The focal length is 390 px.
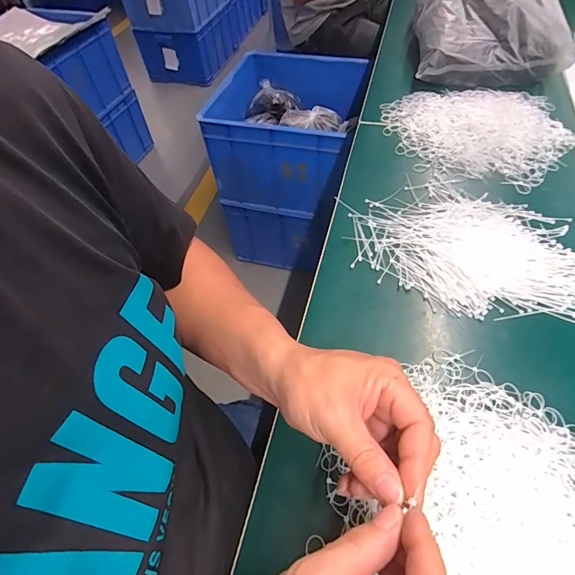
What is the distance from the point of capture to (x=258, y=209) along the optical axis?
4.022 ft

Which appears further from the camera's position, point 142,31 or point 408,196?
point 142,31

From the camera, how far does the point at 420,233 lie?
1.578 feet

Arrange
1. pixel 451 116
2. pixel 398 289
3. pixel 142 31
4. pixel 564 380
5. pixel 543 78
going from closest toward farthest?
1. pixel 564 380
2. pixel 398 289
3. pixel 451 116
4. pixel 543 78
5. pixel 142 31

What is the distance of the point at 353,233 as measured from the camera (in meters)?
0.502

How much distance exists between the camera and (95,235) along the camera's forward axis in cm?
22.2

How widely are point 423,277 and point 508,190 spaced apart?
0.699 ft

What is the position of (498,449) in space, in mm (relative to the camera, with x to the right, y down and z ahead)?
(169, 130, 309)

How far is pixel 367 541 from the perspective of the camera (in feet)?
0.673

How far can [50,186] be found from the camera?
204 mm

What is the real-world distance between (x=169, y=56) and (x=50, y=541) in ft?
8.547

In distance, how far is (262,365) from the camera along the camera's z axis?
29.4cm

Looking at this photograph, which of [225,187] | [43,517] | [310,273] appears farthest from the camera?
[310,273]

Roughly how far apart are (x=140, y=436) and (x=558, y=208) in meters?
0.553

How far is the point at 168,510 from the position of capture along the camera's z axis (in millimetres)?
240

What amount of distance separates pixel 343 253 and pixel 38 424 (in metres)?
0.368

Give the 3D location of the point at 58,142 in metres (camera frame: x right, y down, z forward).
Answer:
(-0.124, -0.079, 0.212)

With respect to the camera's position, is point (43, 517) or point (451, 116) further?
point (451, 116)

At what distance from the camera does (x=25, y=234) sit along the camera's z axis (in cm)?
18.4

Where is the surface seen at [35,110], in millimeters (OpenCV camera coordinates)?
(-131, -92, 204)

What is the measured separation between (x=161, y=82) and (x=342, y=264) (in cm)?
244.7

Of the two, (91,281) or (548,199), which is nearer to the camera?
(91,281)

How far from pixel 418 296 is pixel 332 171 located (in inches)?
26.31
